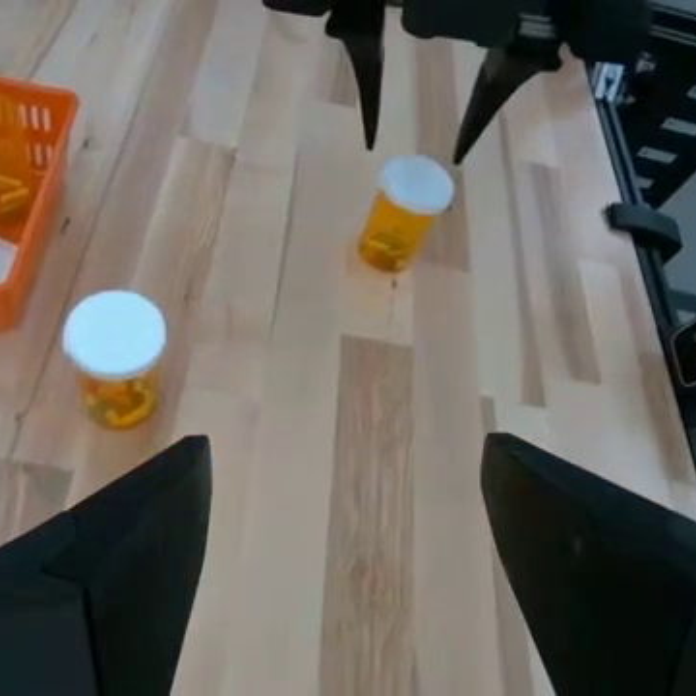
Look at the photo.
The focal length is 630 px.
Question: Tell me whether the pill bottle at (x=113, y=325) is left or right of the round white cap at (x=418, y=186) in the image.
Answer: left

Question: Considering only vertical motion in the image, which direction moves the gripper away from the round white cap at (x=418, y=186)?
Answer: down

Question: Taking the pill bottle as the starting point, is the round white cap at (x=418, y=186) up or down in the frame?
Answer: up

